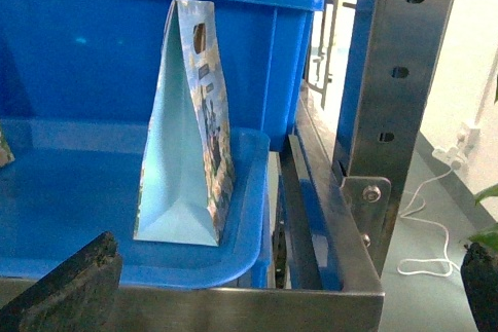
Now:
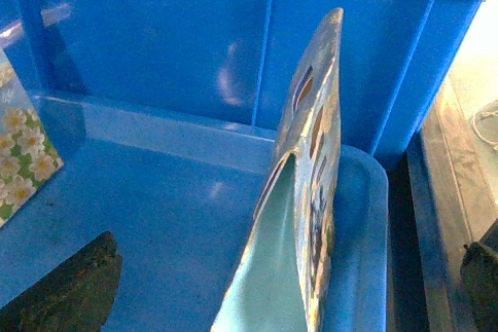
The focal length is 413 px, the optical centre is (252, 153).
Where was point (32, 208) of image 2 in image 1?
out of view
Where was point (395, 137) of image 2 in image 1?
[275, 119]
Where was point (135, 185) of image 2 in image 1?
[77, 168]
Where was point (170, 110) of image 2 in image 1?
[104, 120]
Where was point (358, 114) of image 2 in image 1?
[244, 103]
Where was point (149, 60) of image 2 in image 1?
[87, 79]
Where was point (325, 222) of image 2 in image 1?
[221, 145]
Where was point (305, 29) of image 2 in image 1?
hidden
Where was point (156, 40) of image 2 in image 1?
[93, 62]
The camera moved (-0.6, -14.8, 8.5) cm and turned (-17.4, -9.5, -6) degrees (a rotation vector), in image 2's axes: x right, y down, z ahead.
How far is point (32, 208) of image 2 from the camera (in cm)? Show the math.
Match in image 1: out of view, so can't triangulate
Estimated depth ≈ 29.4 cm
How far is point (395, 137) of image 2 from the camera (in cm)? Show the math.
Match in image 1: (275, 119)
Lens distortion: small
Without the rotation = (275, 119) rotated by (17.4, 9.5, 6) degrees = (361, -11)
Disparity in y = -11 - 137 = -148 px
Pixels from centre = -11 - 153 = -164 px
Depth = (focal length · move down - pixels from centre · move ahead) / disparity = (413 · (-14.8) - (-164) · 8.5) / (-148) = (-6112.4 - (-1394)) / (-148) = -4718.4 / (-148) = 31.9 cm
